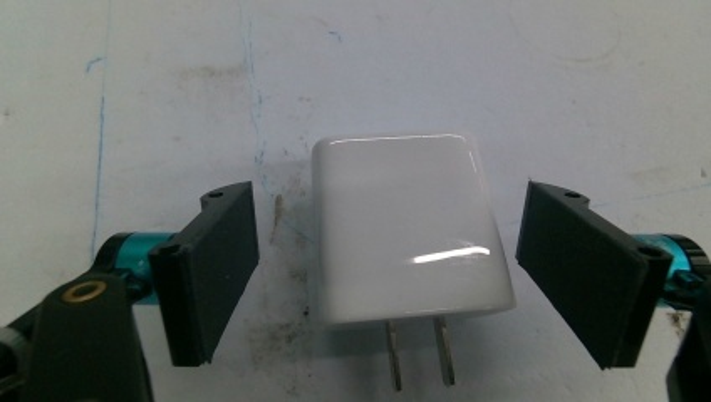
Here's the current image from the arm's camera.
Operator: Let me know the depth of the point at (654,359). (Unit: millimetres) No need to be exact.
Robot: 106
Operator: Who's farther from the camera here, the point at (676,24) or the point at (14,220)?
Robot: point at (676,24)
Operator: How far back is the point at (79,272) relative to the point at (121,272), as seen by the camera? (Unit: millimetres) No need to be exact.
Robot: 37
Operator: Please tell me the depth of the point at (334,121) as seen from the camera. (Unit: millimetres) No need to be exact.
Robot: 135
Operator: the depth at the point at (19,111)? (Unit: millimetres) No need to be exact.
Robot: 130
